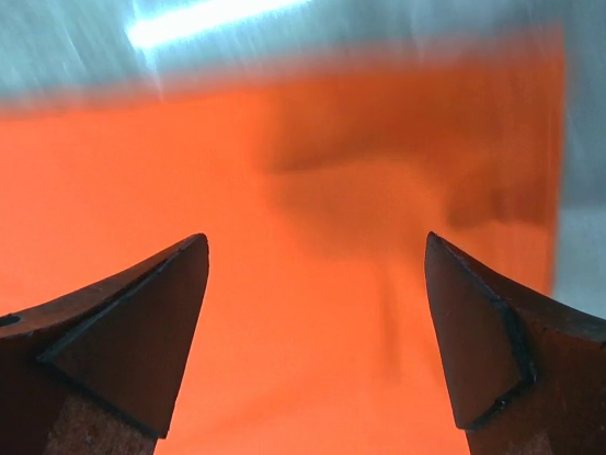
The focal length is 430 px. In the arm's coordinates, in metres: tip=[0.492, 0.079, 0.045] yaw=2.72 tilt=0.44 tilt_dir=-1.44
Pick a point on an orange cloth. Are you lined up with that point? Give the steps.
Orange cloth: at (317, 171)
Going straight down, the gripper lands at: (332, 208)
Error right in the picture ≈ -0.006 m
Error up in the picture ≈ 0.016 m
Picture right, in the arm's axes = (cos(yaw), sin(yaw)) = (cos(2.72), sin(2.72)) = (-0.912, 0.409)
Picture up, in the arm's axes = (-sin(yaw), cos(yaw)) = (-0.409, -0.912)
Move = error right × picture right + error up × picture up = -0.006 × (-0.912, 0.409) + 0.016 × (-0.409, -0.912) = (-0.001, -0.017) m
Target = tip + move = (0.492, 0.079) + (-0.001, -0.017) = (0.491, 0.062) m
Distance to move = √((-0.001)² + (-0.017)²) = 0.017 m
Lined up (within 0.02 m)? 0.017 < 0.02, so yes
